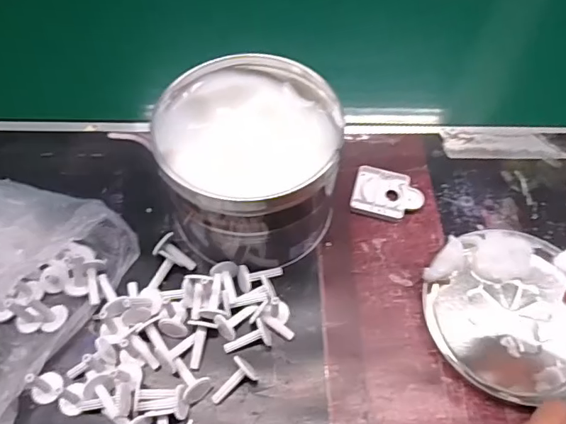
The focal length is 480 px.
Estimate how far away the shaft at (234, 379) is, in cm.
32.7
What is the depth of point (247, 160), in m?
0.313
